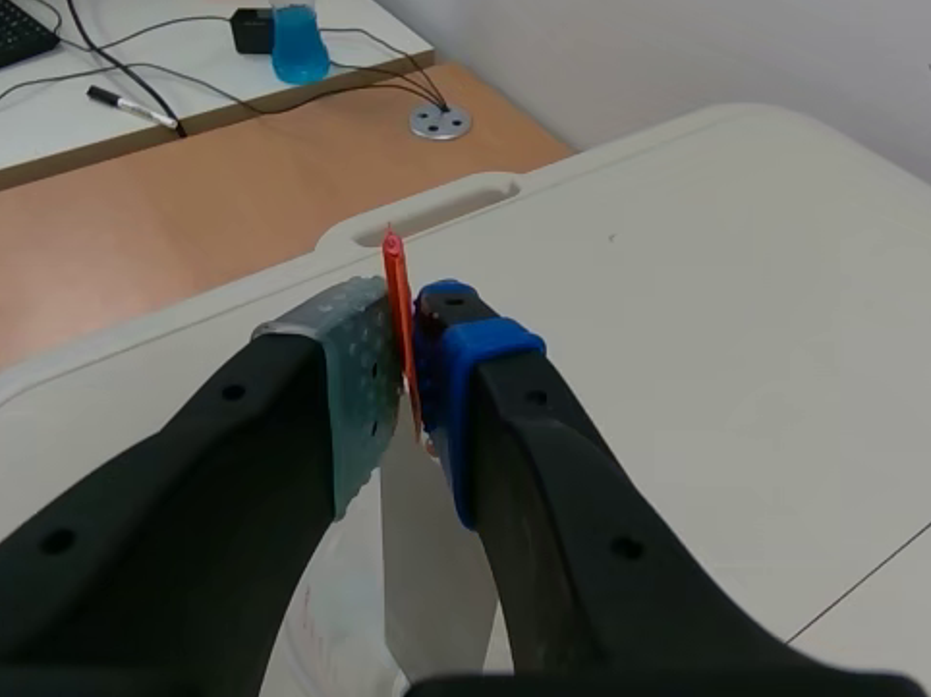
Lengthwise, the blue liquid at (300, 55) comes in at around 9.2 centimetres.
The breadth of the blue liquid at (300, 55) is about 5.8 centimetres.
